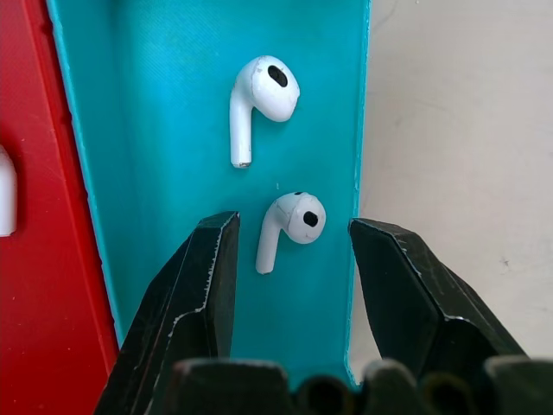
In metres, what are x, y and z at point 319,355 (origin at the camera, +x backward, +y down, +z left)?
(-0.121, 0.053, -0.017)

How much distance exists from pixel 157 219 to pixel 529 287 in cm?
15.1

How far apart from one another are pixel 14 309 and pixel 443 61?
0.156m

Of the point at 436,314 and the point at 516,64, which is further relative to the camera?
the point at 516,64

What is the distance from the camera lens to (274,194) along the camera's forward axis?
0.353ft

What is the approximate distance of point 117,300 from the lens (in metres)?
0.085

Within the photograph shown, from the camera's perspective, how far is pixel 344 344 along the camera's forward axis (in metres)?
0.123

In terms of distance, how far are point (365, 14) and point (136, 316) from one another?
9.8 centimetres

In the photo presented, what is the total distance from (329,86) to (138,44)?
5.5 cm

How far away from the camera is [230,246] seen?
88 mm

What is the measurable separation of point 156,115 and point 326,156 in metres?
0.052

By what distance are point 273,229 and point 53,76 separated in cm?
6.9

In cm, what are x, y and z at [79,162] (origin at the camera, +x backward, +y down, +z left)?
(-8.7, -1.1, 4.9)

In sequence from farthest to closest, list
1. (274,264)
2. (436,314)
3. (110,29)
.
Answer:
1. (274,264)
2. (110,29)
3. (436,314)

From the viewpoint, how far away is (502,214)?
12.9 cm

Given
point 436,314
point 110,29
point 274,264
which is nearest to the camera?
point 436,314

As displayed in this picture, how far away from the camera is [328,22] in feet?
0.318

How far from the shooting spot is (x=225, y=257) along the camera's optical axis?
0.079m

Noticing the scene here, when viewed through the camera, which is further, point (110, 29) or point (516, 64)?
point (516, 64)

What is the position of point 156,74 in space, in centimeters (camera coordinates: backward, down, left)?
(-9.5, -3.7, 3.2)

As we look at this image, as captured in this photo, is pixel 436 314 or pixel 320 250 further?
pixel 320 250

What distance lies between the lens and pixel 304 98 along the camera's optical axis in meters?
0.102

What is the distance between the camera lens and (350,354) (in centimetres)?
12.7
